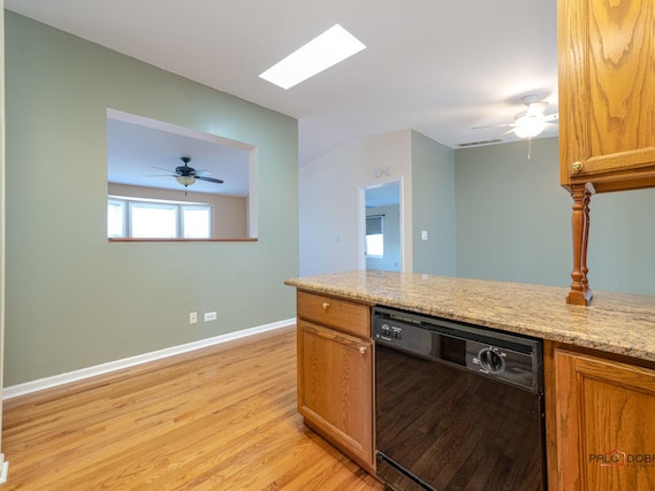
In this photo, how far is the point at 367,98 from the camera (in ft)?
11.0

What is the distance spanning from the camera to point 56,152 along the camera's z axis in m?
2.29

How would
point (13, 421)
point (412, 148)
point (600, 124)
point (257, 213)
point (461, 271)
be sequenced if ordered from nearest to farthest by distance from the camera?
point (600, 124)
point (13, 421)
point (257, 213)
point (412, 148)
point (461, 271)

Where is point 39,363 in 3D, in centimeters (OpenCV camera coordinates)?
(-211, 87, 222)

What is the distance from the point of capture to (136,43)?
2.45 meters

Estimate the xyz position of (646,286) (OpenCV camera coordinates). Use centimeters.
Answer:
(409, 53, 376)

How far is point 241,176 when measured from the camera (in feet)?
21.1

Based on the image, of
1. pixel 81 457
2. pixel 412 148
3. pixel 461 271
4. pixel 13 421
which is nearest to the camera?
pixel 81 457

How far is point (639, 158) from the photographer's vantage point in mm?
890

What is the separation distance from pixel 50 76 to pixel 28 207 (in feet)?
3.27

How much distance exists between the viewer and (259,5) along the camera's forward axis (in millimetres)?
2048

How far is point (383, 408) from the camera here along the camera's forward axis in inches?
49.7

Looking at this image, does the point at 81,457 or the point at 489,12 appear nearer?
the point at 81,457

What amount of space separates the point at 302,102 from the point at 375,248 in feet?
18.6

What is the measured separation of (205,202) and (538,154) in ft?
24.3

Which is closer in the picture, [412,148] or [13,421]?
[13,421]

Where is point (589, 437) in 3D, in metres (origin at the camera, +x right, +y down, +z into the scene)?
(0.69, 0.51, 0.77)

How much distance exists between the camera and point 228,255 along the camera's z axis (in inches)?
129

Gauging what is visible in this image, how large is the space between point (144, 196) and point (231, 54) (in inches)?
227

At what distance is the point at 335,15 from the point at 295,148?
1858 millimetres

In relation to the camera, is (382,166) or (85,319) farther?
(382,166)

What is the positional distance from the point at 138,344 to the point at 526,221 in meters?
5.29

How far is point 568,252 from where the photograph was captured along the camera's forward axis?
14.0ft
